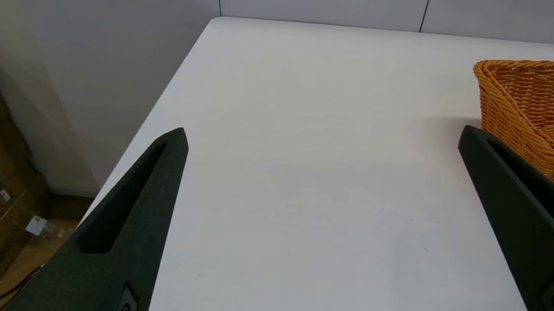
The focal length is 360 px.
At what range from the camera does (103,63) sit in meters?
0.831

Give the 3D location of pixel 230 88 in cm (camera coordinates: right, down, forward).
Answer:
(-6.5, -9.6, 52.7)

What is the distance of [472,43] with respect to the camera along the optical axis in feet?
2.214

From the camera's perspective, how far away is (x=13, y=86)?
91.8cm

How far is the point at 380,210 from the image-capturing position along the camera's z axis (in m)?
0.366

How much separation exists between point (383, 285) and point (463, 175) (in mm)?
183

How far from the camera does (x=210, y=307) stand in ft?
0.955

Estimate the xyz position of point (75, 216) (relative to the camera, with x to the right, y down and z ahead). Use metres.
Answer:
(-0.645, 0.197, 1.207)

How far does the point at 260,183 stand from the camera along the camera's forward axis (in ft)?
1.284

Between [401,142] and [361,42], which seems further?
[361,42]

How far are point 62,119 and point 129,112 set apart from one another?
0.194 m

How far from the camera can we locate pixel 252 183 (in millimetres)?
389

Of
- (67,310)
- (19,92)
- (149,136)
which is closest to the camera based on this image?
(67,310)

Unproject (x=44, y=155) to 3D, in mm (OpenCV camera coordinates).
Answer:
(-666, -1, 1085)

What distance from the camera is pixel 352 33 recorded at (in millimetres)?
685

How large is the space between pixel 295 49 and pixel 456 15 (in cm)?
32.4

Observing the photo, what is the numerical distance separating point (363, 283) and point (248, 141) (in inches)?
8.47

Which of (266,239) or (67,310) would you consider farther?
(266,239)

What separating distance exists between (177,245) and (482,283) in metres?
0.274

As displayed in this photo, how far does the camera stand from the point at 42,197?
116.9 centimetres

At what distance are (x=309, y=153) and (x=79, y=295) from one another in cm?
37.1

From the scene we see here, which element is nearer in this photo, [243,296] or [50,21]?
[243,296]

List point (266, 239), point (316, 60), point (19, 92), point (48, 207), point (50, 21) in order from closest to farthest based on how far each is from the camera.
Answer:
point (266, 239)
point (316, 60)
point (50, 21)
point (19, 92)
point (48, 207)
